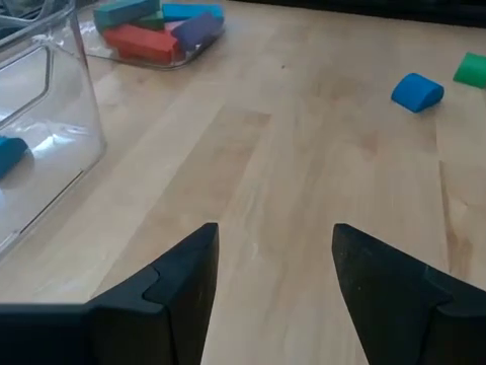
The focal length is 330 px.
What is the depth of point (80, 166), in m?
0.25
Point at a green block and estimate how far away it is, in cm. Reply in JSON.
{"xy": [475, 69], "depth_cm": 31.5}
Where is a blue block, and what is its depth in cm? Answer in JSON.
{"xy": [416, 91], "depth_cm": 28.8}
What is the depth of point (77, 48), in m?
0.21
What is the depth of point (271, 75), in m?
0.34
